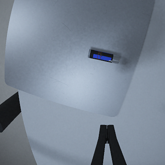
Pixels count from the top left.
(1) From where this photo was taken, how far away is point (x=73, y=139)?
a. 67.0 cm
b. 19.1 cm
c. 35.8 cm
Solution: c. 35.8 cm
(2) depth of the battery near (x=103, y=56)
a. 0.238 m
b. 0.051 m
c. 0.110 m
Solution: a. 0.238 m
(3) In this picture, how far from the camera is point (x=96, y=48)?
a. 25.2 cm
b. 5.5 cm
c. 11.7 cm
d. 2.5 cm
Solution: a. 25.2 cm
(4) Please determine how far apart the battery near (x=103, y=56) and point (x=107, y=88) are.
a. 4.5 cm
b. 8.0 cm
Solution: b. 8.0 cm
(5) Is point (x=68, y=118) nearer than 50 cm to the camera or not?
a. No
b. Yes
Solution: b. Yes
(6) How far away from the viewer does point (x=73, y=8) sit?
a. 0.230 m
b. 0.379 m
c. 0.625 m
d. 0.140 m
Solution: a. 0.230 m
